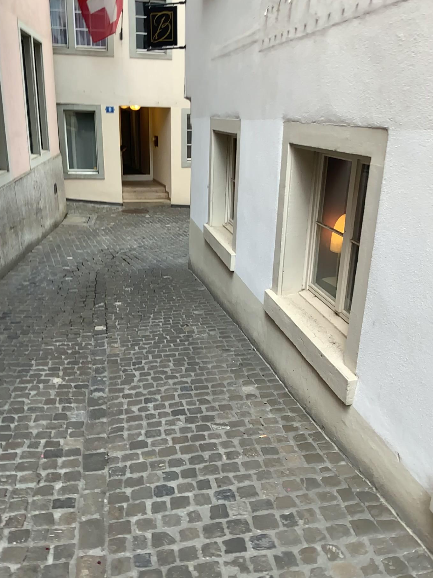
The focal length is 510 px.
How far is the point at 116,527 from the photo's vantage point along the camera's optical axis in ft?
6.90

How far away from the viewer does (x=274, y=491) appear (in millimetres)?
2298

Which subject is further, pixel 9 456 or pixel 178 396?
pixel 178 396

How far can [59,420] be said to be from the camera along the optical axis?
2.95 m

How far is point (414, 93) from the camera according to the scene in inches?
74.9

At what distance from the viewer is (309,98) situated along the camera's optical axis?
288 centimetres

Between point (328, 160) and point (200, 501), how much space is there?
2285mm

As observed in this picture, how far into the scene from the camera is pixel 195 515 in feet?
7.08

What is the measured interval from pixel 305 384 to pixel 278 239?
100cm

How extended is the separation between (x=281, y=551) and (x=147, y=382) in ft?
5.61

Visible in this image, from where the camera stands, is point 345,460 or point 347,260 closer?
point 345,460

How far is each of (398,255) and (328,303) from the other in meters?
1.21

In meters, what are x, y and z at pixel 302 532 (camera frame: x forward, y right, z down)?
(2.05, 0.35, 0.98)

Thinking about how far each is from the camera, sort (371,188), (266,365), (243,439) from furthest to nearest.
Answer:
(266,365) > (243,439) > (371,188)

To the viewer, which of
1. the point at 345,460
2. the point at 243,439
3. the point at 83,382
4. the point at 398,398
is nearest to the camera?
the point at 398,398

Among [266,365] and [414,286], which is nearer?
[414,286]

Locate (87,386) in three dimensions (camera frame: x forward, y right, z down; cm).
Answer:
(338, -86, 65)

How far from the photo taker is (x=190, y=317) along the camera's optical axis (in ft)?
15.6

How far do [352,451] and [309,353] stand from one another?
657 millimetres

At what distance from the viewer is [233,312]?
15.4 ft

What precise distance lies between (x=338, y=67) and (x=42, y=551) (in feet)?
8.33

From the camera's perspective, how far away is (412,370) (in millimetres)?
2012

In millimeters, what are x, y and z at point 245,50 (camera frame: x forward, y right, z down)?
(3988, 228, -1882)
